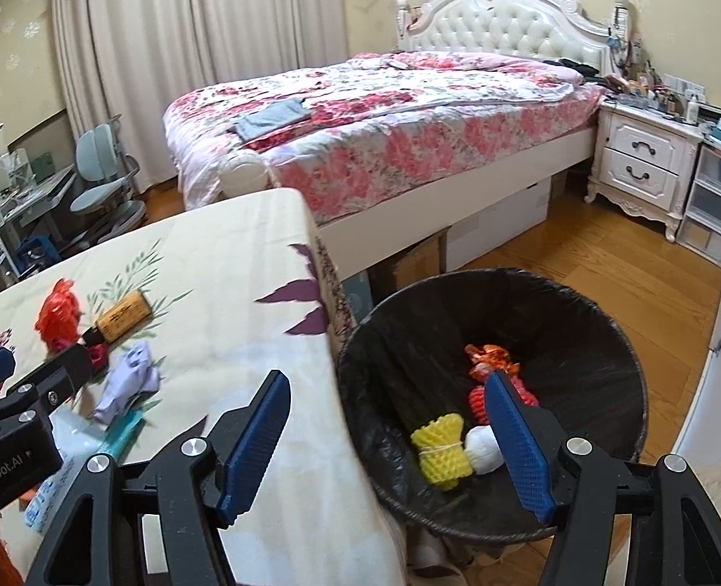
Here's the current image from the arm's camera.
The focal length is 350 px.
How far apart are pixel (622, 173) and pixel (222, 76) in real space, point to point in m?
~2.83m.

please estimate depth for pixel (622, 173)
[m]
~1.26m.

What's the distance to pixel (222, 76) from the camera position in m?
~2.31m.

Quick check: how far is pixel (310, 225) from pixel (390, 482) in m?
~0.27m.

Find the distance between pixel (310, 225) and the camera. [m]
~0.38m.

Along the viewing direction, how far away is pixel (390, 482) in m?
~0.24m.

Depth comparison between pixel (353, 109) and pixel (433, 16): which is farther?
Pixel (433, 16).

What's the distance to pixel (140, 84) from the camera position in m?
~1.96m.

